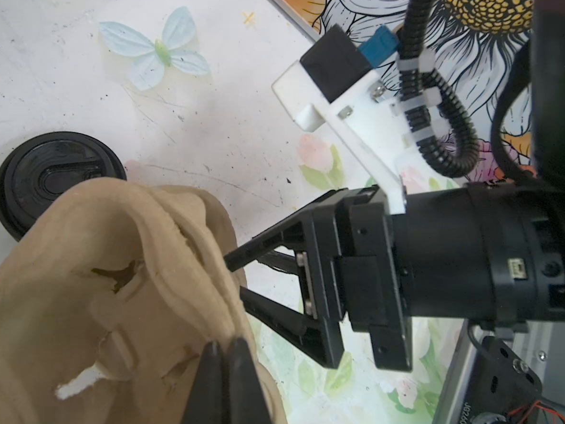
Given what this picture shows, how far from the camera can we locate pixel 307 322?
0.160 meters

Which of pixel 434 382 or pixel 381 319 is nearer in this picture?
pixel 381 319

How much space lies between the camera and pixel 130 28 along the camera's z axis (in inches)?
11.67

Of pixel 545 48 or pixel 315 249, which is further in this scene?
pixel 315 249

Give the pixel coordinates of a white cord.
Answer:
(81,383)

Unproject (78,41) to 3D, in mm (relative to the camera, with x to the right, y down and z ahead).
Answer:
(-196, -153, 269)

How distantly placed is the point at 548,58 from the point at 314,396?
0.267 m

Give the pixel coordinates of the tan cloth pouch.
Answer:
(103, 299)

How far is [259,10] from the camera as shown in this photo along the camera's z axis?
381mm

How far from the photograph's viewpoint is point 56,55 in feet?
0.839

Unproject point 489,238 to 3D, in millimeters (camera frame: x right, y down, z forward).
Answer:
(81, 9, 148)

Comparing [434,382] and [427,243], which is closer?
[427,243]

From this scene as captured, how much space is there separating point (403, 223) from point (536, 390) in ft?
1.082

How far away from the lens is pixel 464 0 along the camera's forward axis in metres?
0.380

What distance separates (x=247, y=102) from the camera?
13.33 inches

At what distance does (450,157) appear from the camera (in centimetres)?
17.4

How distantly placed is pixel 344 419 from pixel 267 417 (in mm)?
264

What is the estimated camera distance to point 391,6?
16.42 inches

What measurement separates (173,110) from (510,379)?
412 millimetres
